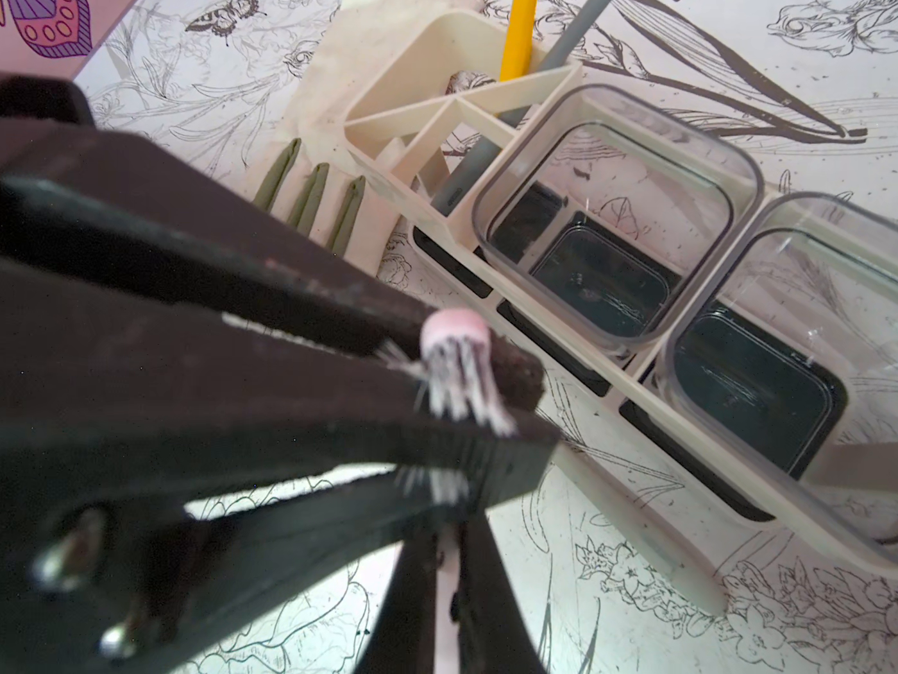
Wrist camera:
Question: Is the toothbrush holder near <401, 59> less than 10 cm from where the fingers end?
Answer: no

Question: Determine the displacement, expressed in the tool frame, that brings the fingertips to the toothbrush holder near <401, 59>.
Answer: left 2.2 cm, up 8.4 cm, forward 14.8 cm

